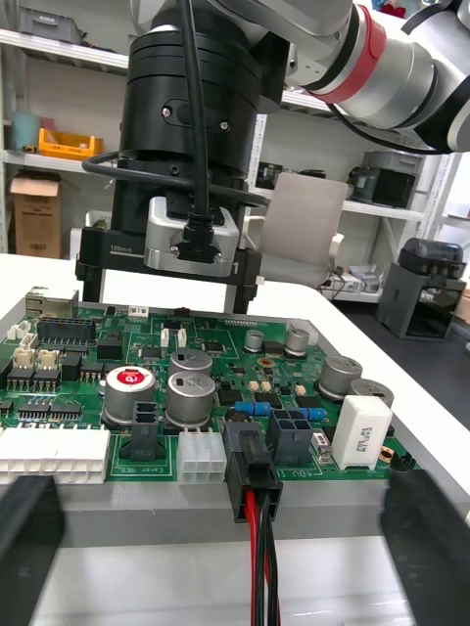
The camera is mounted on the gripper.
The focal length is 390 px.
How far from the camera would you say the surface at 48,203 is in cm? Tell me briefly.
Somewhere near 238 centimeters.
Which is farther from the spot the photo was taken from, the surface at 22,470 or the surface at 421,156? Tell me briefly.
That's the surface at 421,156.
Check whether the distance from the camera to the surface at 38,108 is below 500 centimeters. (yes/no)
Yes
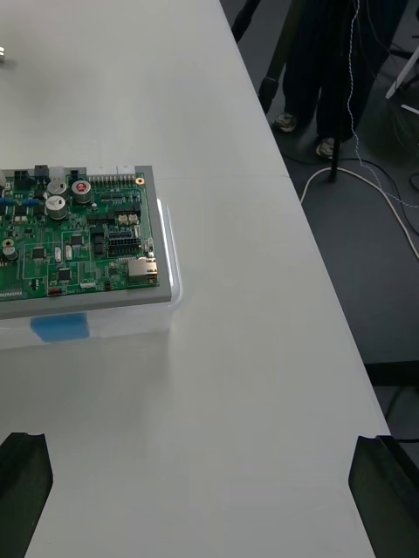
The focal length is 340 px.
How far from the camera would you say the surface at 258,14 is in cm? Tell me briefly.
Somewhere near 253 centimeters.
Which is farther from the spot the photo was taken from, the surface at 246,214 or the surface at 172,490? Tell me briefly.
That's the surface at 246,214.
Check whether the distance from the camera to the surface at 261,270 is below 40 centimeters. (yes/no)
No
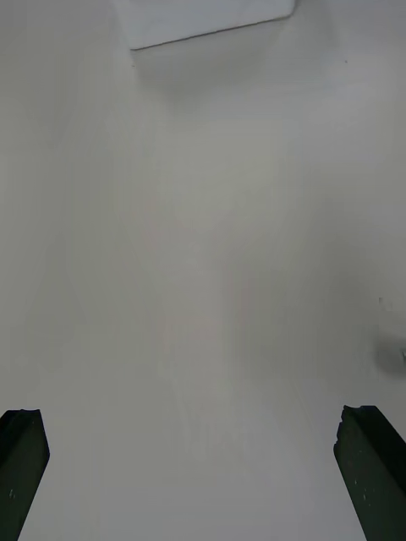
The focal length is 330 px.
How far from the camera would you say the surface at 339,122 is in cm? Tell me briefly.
Somewhere near 39 centimeters.
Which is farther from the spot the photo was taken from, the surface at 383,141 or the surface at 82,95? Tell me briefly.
That's the surface at 82,95.
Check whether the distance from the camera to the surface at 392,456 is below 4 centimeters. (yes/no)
No
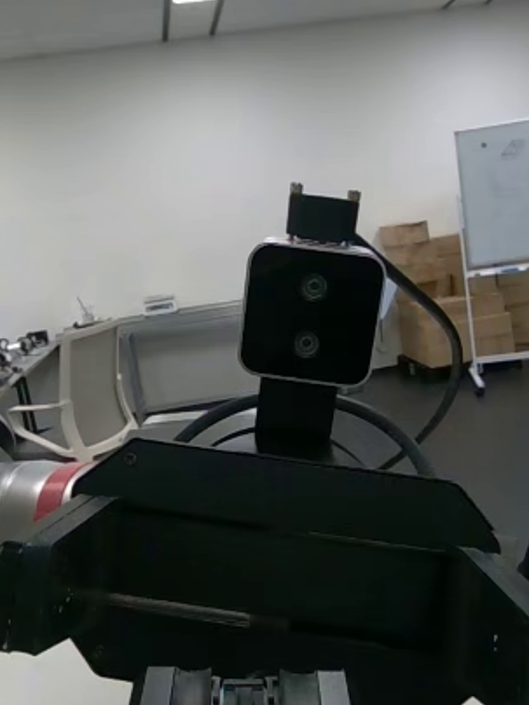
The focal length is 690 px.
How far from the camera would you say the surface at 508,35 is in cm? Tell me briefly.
Somewhere near 503 centimeters.
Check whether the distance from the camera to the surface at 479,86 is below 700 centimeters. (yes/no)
Yes
